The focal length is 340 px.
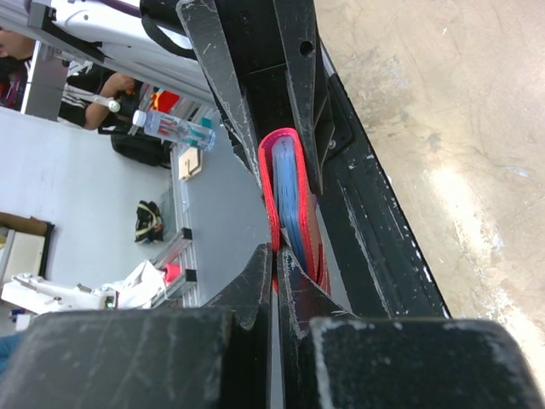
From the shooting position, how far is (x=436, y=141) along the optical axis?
0.379 metres

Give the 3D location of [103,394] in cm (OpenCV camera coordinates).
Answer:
(-1.5, 1.6, 2.9)

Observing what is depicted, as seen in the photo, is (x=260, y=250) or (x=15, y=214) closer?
(x=260, y=250)

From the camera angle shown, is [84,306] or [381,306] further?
[84,306]

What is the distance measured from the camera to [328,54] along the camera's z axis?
21.52 inches

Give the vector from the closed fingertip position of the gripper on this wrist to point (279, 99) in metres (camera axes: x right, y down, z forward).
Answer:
(0.002, -0.091, 0.073)

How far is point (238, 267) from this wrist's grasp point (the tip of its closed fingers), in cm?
50.3

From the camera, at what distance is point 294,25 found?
181 millimetres

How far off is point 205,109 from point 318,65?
72.8cm

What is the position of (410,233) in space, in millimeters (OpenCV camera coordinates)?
(152, 27, 385)

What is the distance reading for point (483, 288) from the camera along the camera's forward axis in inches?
12.54

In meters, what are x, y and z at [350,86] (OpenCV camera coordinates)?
(0.106, -0.183, 0.497)

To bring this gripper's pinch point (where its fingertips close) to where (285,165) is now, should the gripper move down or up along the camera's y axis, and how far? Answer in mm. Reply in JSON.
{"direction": "up", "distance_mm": 40}

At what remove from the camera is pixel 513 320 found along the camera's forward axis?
0.295 m

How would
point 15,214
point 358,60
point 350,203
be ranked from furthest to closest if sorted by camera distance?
point 15,214
point 358,60
point 350,203

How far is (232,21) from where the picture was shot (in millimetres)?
190

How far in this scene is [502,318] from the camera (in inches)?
11.90

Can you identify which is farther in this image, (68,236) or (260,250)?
(68,236)

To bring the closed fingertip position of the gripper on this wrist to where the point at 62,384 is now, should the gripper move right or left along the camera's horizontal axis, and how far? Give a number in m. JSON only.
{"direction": "left", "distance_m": 0.018}

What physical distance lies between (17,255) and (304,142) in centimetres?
242.7

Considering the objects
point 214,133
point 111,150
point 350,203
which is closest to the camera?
point 350,203

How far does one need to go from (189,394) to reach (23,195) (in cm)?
278.8

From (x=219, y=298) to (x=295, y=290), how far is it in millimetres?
20

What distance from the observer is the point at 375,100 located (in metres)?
0.455

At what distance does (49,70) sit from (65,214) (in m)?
1.570

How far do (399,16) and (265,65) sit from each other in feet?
1.109

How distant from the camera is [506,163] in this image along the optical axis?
320 millimetres
